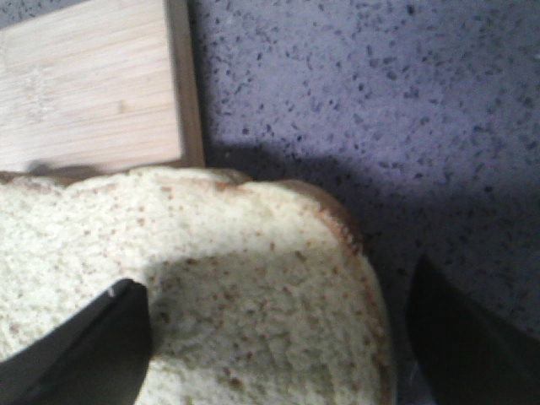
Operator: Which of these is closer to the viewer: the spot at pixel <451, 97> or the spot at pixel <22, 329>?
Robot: the spot at pixel <451, 97>
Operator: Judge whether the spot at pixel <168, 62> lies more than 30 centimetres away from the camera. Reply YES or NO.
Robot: NO
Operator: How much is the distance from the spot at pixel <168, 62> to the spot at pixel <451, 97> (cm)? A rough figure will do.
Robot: 10 centimetres
